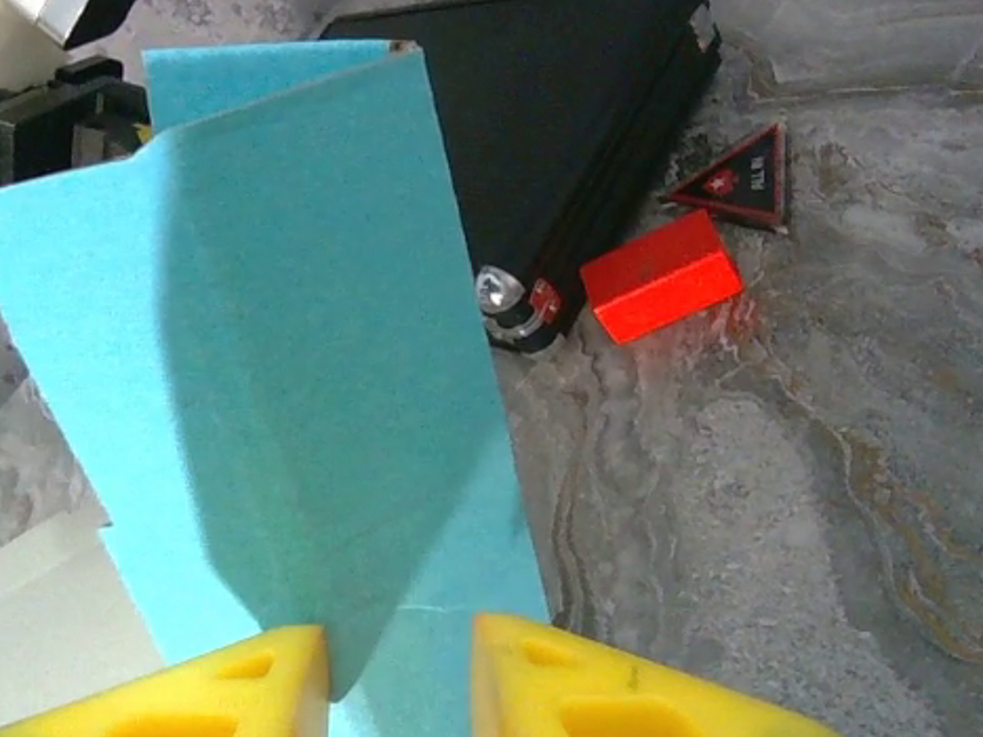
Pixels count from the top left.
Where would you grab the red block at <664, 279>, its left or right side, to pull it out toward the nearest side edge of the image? right
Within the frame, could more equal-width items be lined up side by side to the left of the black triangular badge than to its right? yes
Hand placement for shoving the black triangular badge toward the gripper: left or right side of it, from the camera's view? right
